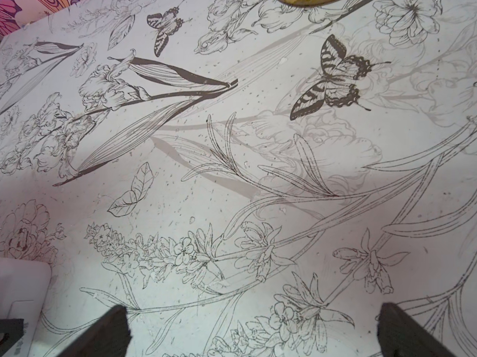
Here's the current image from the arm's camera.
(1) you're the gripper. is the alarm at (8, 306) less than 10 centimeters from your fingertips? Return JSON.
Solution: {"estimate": false}
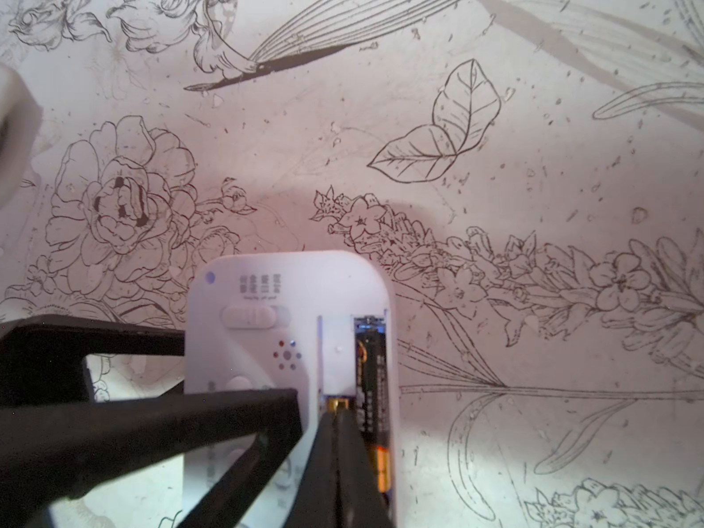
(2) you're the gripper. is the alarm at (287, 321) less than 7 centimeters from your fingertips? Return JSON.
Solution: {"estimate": true}
